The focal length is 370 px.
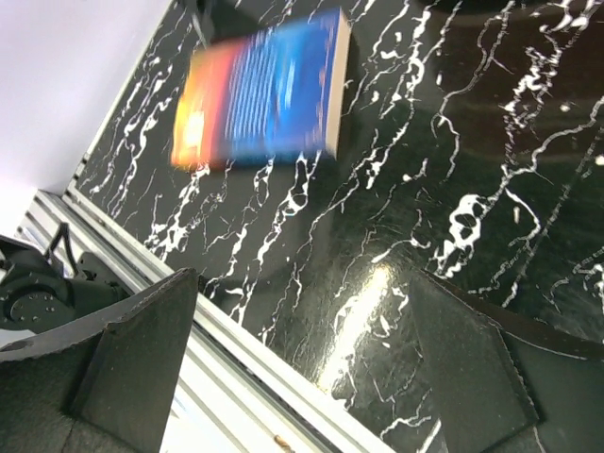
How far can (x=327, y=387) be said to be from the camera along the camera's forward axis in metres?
0.31

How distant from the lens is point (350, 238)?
33.2 centimetres

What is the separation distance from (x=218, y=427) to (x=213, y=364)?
56 mm

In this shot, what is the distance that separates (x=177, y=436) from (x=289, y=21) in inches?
18.59

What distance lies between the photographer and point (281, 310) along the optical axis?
34.7cm

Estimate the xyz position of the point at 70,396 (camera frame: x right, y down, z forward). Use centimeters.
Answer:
(-4.5, 3.2, 7.0)

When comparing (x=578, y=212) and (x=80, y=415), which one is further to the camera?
(x=578, y=212)

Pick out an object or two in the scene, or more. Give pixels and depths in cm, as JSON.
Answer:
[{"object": "book", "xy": [260, 90], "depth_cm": 38.2}]

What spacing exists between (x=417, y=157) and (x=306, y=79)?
0.13m

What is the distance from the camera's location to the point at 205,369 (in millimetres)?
370

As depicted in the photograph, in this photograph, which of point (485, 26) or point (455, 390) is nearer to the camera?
point (455, 390)

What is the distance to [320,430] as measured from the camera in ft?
0.99

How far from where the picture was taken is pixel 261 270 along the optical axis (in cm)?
36.8

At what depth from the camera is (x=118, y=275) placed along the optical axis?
466mm

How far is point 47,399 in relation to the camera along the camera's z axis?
64 millimetres

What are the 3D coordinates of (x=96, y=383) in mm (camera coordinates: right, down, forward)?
(-45, 33, 79)

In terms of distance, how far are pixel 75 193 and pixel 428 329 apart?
0.60 metres
